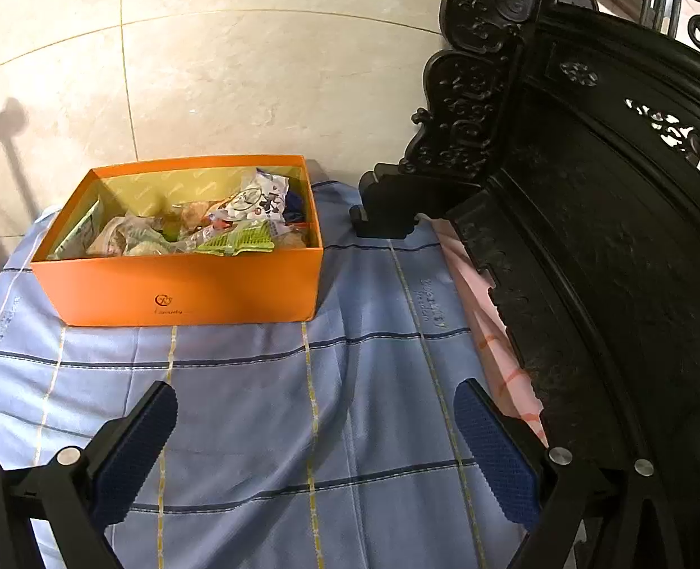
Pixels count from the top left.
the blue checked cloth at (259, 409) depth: 0.335m
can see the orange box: yes
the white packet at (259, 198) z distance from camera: 0.386m
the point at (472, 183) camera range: 0.517m
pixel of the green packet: (239, 241)
